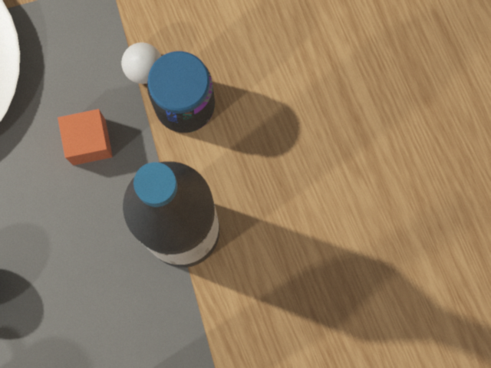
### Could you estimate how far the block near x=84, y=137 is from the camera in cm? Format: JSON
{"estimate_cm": 92.5}

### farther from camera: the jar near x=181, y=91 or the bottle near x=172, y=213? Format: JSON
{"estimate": "jar"}

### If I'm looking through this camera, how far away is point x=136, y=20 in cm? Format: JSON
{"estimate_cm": 99.1}

